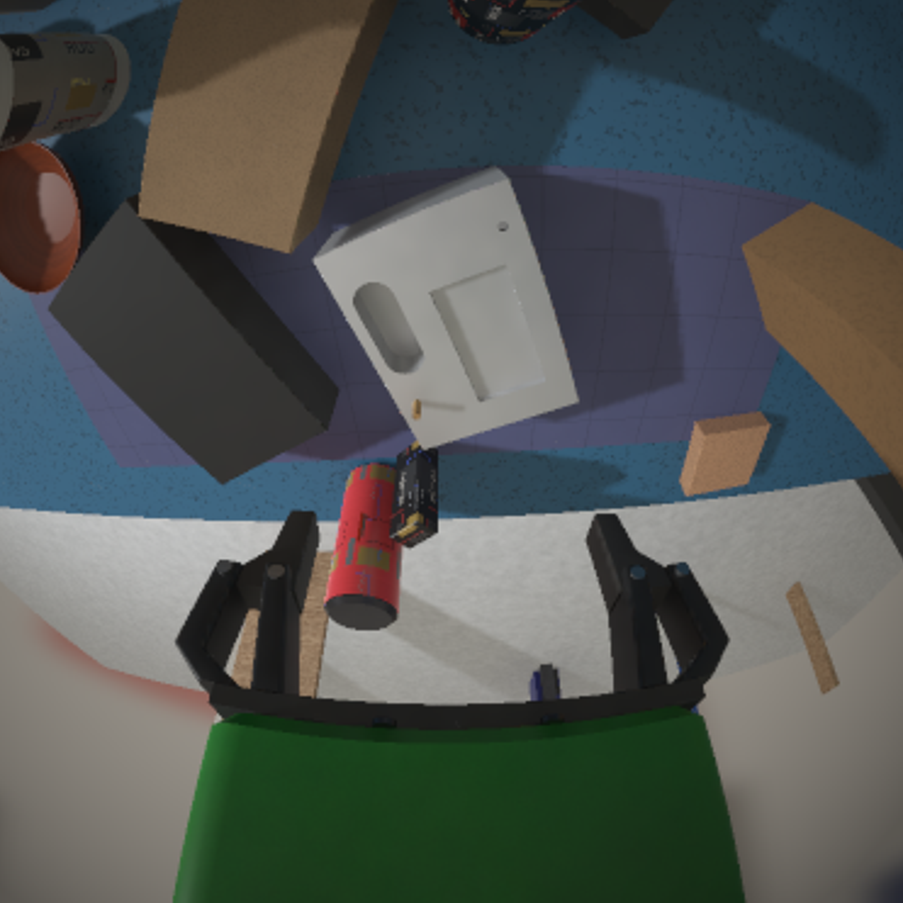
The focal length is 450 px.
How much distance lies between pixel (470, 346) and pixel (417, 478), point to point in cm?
Approx. 11.6 centimeters
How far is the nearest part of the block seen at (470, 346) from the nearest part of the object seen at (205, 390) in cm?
Approx. 5.4 centimeters
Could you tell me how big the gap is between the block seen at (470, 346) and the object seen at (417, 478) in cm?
Approx. 3.4 centimeters
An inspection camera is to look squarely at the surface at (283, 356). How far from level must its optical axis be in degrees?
Approx. 0°
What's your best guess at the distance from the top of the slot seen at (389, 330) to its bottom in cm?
Approx. 1.9 centimeters
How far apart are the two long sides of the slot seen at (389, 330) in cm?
Approx. 2.3 centimeters
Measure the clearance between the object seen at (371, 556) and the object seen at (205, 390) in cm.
Approx. 7.1 centimeters
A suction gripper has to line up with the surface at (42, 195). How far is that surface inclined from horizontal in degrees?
Approx. 0°
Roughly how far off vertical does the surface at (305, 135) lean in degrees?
Approx. 89°
